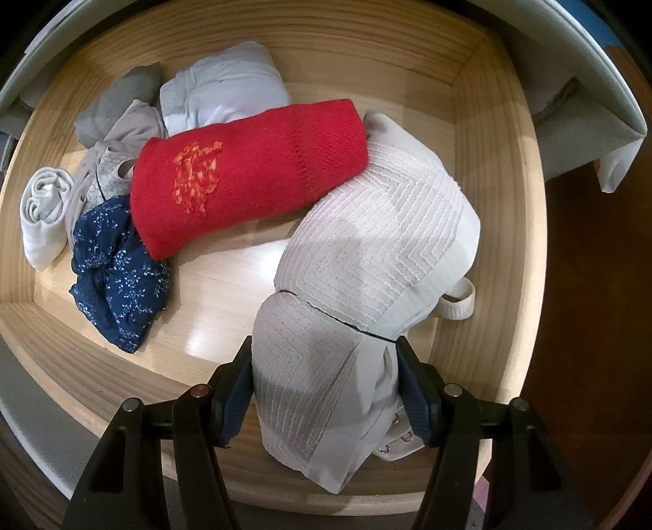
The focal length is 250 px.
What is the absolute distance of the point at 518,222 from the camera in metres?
0.086

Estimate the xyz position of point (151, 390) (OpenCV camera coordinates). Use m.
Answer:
(-0.109, 0.070, 0.117)

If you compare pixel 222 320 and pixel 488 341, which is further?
pixel 222 320

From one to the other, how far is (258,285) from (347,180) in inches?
3.17

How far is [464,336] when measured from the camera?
0.116 m

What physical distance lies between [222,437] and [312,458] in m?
0.044

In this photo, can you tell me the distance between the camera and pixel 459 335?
0.395 ft

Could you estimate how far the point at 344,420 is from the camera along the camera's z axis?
84mm

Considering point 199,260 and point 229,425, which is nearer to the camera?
point 229,425

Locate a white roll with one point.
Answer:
[42, 215]

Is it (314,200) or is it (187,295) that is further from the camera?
(187,295)

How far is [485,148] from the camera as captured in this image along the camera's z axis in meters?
0.114

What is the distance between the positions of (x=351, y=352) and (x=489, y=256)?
0.085m

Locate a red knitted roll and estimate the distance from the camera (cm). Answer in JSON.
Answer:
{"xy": [253, 171], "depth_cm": 8.9}

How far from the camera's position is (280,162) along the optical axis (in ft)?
0.294

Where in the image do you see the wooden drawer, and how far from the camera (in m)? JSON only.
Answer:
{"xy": [493, 195], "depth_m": 0.107}

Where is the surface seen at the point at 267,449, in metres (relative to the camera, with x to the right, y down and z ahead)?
(-0.027, 0.081, 0.096)

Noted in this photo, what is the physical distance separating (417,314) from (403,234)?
0.033 metres

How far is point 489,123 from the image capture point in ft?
0.354

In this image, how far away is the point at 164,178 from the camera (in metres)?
0.086

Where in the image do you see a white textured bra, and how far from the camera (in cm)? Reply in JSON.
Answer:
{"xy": [366, 253], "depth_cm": 9.2}
